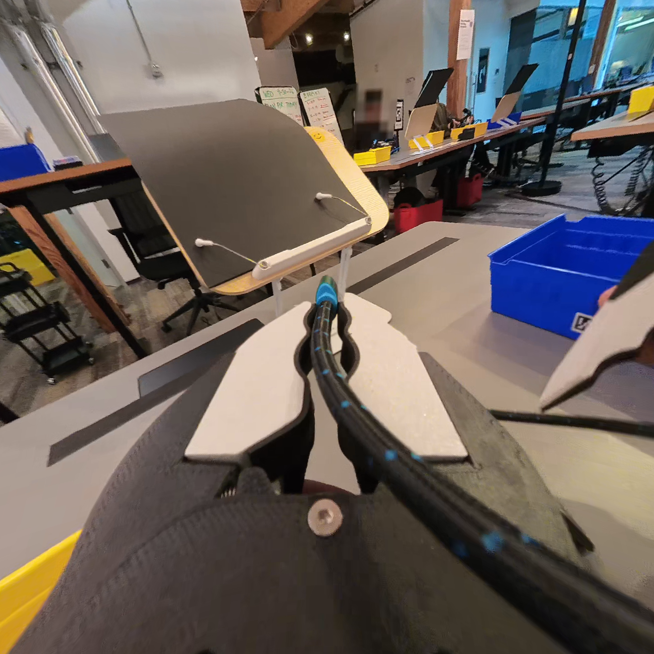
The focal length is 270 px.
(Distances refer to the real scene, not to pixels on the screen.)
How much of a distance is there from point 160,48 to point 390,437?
16.597 feet

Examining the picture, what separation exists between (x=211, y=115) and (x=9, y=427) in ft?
2.162

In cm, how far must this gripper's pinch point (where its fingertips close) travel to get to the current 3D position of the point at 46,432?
58.3

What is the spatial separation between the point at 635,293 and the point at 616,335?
0.91 inches

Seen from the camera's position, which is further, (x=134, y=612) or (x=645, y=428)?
(x=645, y=428)

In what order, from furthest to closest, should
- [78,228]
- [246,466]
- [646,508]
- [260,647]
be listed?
[78,228]
[646,508]
[246,466]
[260,647]

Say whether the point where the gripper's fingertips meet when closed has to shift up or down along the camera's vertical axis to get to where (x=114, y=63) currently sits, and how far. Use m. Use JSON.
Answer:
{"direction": "up", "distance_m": 2.968}

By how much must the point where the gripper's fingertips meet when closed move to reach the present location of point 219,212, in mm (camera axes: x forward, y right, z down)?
(244, -152, -152)

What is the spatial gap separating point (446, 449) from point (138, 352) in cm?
217.6

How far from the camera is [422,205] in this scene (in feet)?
9.257

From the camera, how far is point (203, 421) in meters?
0.071

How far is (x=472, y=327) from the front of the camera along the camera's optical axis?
17.56 inches

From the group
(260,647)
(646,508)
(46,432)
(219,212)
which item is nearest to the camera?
(260,647)

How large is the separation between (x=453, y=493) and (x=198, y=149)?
1.758 feet

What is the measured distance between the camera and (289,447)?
0.069m

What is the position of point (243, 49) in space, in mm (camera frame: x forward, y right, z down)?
(3739, -1140, -3781)

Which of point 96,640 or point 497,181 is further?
point 497,181

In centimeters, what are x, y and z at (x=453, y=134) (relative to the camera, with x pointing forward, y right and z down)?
(274.0, 126.7, -192.7)

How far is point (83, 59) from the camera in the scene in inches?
116.66

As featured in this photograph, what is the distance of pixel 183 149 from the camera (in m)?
0.422

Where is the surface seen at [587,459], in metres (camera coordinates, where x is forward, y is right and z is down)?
(0.259, 0.246, 0.125)

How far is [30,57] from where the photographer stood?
2.644m

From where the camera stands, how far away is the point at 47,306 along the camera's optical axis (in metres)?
1.897

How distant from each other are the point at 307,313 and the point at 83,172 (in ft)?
5.179

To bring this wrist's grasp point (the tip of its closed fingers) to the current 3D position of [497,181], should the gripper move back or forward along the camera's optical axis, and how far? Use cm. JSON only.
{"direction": "forward", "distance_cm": 375.3}

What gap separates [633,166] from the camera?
3.078 metres

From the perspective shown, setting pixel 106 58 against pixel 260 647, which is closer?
pixel 260 647
